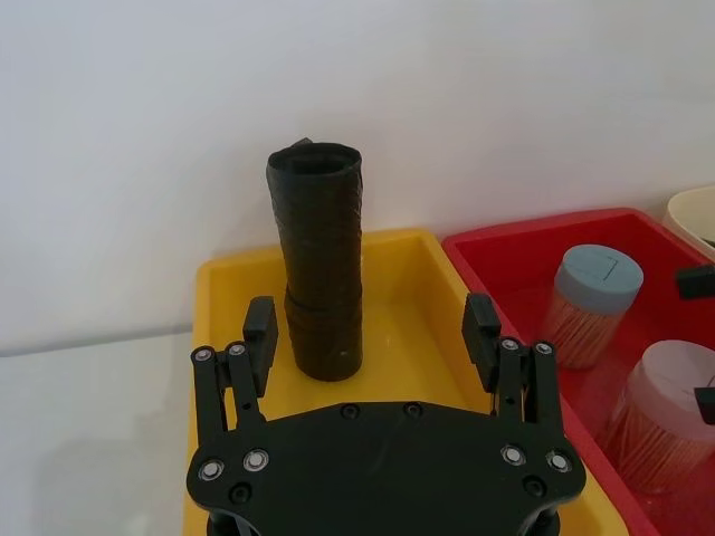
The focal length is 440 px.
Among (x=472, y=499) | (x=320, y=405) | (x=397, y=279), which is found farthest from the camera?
(x=397, y=279)

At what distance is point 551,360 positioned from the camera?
5.59 inches

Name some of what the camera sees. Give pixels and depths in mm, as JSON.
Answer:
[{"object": "garbage bag roll", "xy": [318, 269], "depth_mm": 256}, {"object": "yellow bin", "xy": [225, 292], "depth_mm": 345}]

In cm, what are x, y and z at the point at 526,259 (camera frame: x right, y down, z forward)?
(14.8, -0.8, 38.1)

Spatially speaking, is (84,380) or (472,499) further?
(84,380)

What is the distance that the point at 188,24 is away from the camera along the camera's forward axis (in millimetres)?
242

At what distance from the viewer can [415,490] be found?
9.3cm

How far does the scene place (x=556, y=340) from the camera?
1.076ft

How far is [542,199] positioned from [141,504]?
36.6cm

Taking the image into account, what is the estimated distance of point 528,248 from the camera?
1.226 ft

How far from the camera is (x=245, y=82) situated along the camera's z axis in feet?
0.88

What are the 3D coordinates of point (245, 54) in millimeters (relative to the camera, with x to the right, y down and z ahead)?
(-65, -127, 257)

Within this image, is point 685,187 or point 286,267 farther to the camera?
point 685,187

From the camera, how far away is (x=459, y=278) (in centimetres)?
31.9

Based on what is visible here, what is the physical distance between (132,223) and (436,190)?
0.23m

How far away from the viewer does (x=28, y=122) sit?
0.26 metres

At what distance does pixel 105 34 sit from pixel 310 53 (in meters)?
0.11

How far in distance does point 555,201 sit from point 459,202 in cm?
8.8
